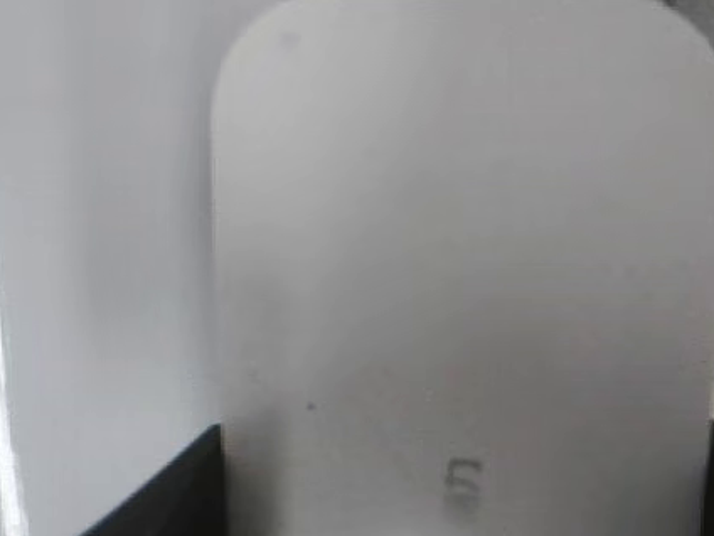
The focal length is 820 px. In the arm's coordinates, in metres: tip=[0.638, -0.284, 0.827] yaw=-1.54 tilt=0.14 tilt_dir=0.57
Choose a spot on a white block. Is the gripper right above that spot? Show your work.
White block: at (467, 368)
Going straight down, the gripper lands at: (458, 476)
Gap right in the picture ~ 0.002 m
Gap up in the picture ~ 0.024 m
Picture right, in the arm's axes = (cos(yaw), sin(yaw)) = (cos(-1.54), sin(-1.54)) = (0.031, -1.000)
Picture up, in the arm's axes = (-sin(yaw), cos(yaw)) = (1.000, 0.031)
Move = gap right * picture right + gap up * picture up = 0.002 * (0.031, -1.000) + 0.024 * (1.000, 0.031) = (0.024, -0.001) m
New position = tip + move = (0.638, -0.284) + (0.024, -0.001) = (0.662, -0.285) m
Length of the move = sqrt(0.024**2 + (-0.001)**2) = 0.024 m
Lined up (within 0.02 m)? 0.024 >= 0.02, so no
